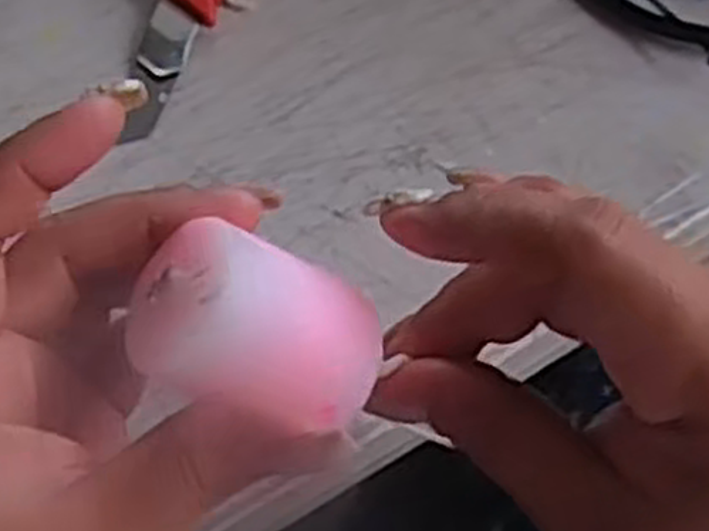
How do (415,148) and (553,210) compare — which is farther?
(415,148)

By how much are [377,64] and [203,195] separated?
0.185 m

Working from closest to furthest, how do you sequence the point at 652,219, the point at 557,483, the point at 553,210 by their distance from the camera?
the point at 553,210
the point at 557,483
the point at 652,219

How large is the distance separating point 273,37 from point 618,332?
9.14 inches

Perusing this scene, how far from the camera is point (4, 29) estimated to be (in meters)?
0.405

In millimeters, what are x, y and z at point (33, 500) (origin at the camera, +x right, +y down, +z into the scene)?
(-61, 45, 202)

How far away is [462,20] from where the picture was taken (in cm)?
41.0

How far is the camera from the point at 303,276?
0.715 ft

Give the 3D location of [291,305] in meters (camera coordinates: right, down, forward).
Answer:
(-0.013, 0.008, 0.215)

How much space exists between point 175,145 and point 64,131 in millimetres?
170

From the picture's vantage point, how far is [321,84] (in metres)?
0.394

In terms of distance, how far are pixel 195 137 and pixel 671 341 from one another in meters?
0.219

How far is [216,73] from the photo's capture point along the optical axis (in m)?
0.392

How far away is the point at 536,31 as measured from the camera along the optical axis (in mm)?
408

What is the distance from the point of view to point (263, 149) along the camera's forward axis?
0.381 metres

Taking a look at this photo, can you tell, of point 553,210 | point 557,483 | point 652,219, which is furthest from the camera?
point 652,219

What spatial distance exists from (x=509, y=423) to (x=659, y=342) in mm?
42

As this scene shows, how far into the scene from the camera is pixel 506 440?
23.4 centimetres

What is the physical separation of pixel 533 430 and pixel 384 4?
0.744 ft

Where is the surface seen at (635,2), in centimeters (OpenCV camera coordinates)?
(10.3, -9.8, 40.7)

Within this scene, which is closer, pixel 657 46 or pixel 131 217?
pixel 131 217

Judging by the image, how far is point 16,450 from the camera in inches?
8.06
